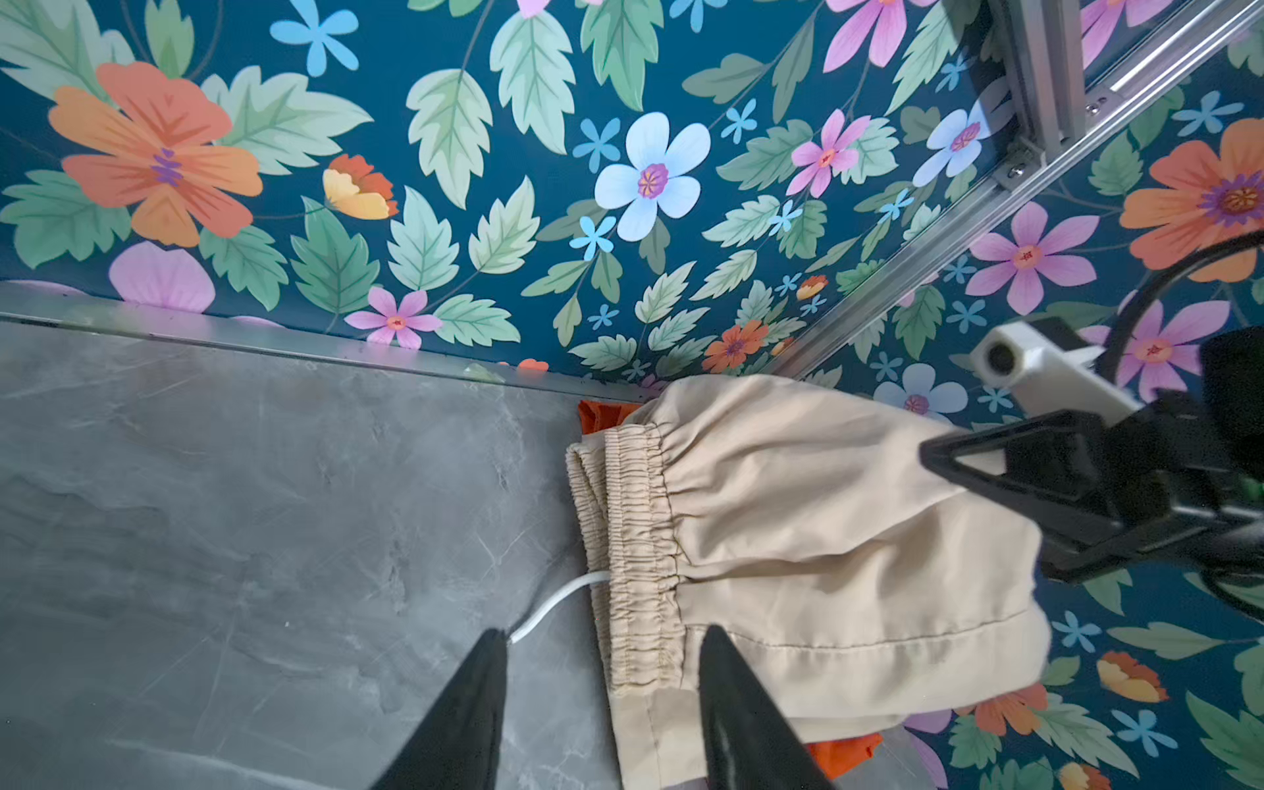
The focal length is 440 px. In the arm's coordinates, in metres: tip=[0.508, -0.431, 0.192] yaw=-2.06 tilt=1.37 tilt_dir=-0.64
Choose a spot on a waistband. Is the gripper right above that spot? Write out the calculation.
Waistband: pixel (636, 547)
Going straight down, the gripper lands: below the picture
Error right in the picture ≈ 0.096 m
Error up in the picture ≈ 0.109 m
Picture right, in the arm's axes = (cos(yaw), sin(yaw)) = (cos(-2.06), sin(-2.06)) = (-0.470, -0.883)
Picture up, in the arm's axes = (-sin(yaw), cos(yaw)) = (0.883, -0.470)
Move = error right · picture right + error up · picture up = 0.096 · (-0.470, -0.883) + 0.109 · (0.883, -0.470) = (0.051, -0.136) m
New position = tip + move = (0.508, -0.431) + (0.051, -0.136) = (0.559, -0.567) m
Length of the move = √(0.051² + (-0.136)²) = 0.145 m
Lined up (within 0.02 m)? 0.145 ≥ 0.02, so no
